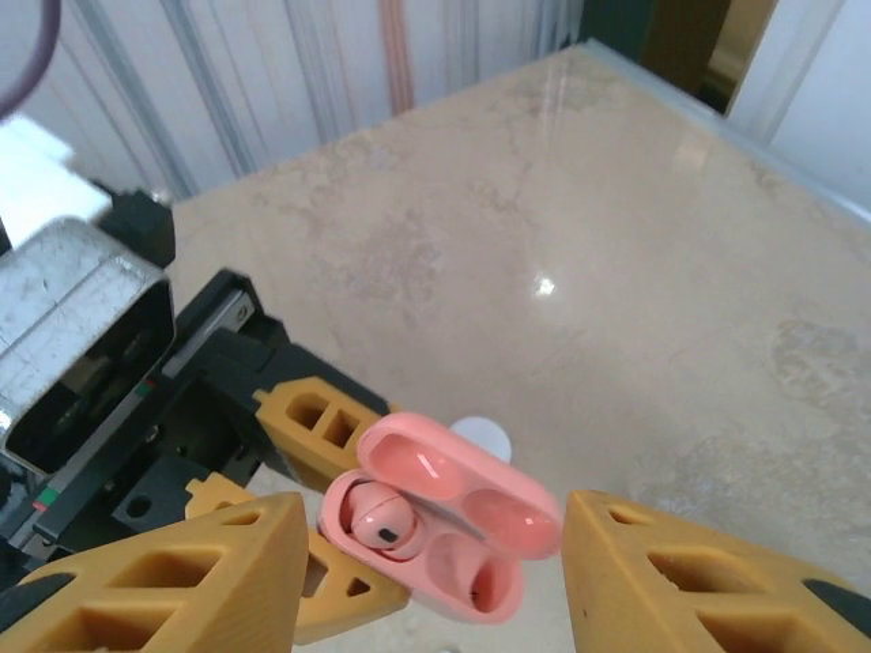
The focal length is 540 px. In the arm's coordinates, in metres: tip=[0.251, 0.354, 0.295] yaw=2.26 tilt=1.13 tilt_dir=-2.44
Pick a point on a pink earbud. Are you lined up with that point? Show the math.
Pink earbud: pixel (383, 520)
Going straight down, the gripper lands at: (446, 589)
Error right in the image ≈ -0.016 m
Error up in the image ≈ 0.014 m
Image right, in the arm's axes = (cos(yaw), sin(yaw)) = (cos(2.26), sin(2.26)) = (-0.636, 0.772)
Image up, in the arm's axes = (-sin(yaw), cos(yaw)) = (-0.772, -0.636)
Move = error right × image right + error up × image up = -0.016 × (-0.636, 0.772) + 0.014 × (-0.772, -0.636) = (-0.001, -0.021) m
Target = tip + move = (0.251, 0.354) + (-0.001, -0.021) = (0.250, 0.333) m
Distance to move = √((-0.001)² + (-0.021)²) = 0.021 m
Lined up (within 0.02 m)? 0.021 ≥ 0.02, so no
